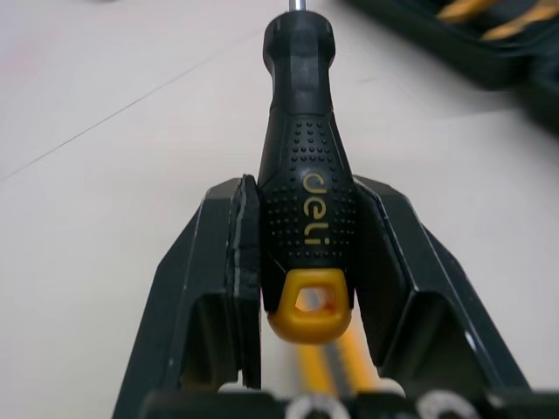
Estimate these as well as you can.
- camera depth of the screwdriver located at (306, 175): 3.1 in
- the point at (263, 173) to the screwdriver located at (306, 175) dist: 0.5 in
- depth of the point at (263, 173): 3.3 in
- the point at (328, 250) distance from lens: 2.9 in
- camera depth of the point at (286, 205): 3.0 in
